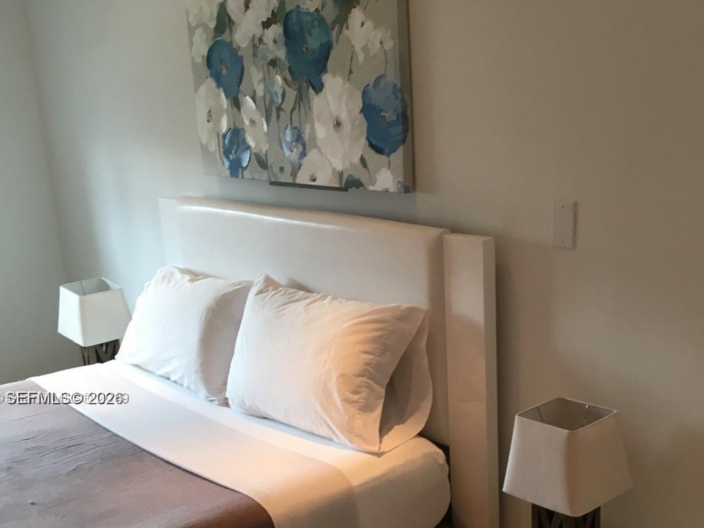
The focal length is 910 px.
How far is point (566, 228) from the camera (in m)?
2.167
